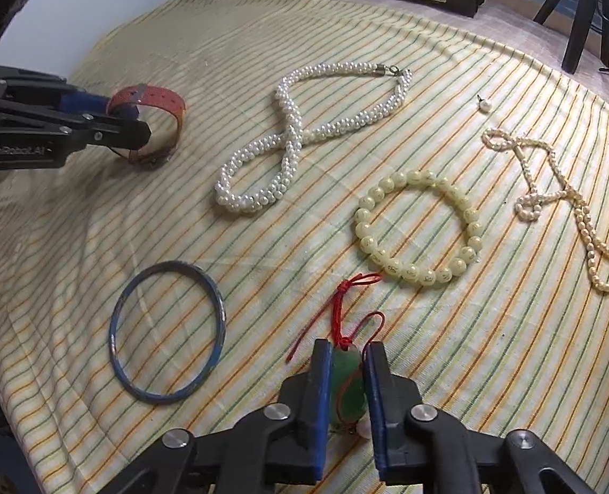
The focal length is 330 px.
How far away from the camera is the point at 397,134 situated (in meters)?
0.178

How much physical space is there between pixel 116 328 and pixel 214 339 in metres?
0.062

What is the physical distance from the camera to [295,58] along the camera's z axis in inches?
9.27

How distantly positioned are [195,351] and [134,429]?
0.052m

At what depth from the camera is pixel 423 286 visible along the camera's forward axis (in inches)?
5.31

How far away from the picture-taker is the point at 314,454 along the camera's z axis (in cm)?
6.4

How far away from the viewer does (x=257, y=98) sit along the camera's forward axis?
21.4cm

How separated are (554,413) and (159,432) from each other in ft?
0.575

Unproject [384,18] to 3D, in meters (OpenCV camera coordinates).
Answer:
(0.070, -0.226, 0.259)

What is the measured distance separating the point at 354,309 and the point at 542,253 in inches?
3.84

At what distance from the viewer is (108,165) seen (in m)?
0.211

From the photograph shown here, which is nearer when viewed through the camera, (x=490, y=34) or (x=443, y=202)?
(x=443, y=202)

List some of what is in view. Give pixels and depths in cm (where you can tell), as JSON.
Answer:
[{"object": "thick pearl necklace", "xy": [298, 132]}, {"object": "cream bead bracelet", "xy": [418, 225]}, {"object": "thin pearl chain", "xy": [583, 221]}, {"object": "blue bangle", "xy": [167, 329]}, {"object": "green pendant", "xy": [349, 385], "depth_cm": 11.1}, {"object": "red cord", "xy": [338, 318]}]

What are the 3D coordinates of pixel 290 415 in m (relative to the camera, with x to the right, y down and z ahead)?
(-0.004, 0.041, 0.074)

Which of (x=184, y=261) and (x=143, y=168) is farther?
(x=143, y=168)

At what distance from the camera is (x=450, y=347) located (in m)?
0.120

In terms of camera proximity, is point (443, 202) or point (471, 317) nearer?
point (471, 317)

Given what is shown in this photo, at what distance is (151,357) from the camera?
140 mm
